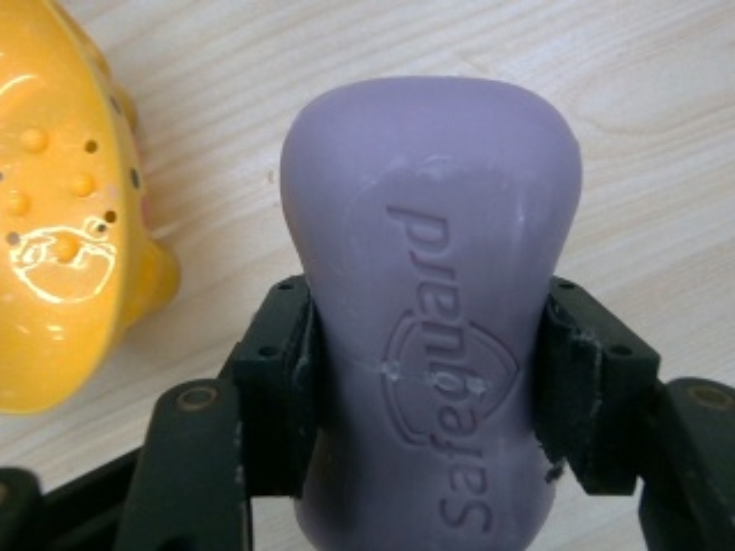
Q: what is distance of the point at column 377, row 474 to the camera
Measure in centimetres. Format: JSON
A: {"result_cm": 8}
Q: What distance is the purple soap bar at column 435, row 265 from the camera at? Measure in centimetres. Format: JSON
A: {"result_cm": 7}
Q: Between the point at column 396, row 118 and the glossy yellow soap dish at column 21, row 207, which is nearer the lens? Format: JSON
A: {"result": "point at column 396, row 118"}
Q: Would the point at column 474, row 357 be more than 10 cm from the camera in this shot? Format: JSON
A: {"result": false}
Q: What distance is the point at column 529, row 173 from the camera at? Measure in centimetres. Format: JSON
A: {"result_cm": 6}
